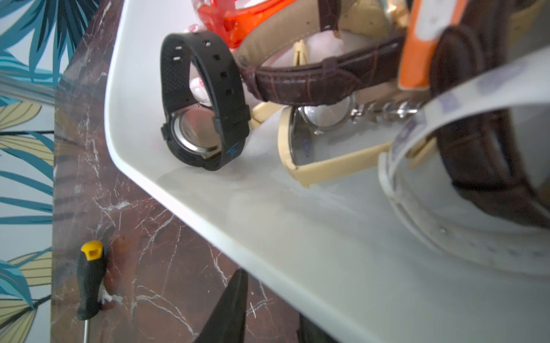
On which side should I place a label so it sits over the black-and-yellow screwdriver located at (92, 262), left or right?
Left.

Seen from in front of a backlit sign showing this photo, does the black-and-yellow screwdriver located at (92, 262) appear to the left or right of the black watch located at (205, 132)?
Left.

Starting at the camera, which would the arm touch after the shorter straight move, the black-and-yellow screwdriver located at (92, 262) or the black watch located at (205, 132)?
The black watch.

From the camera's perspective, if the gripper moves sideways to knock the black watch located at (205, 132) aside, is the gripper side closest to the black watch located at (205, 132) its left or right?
Left.

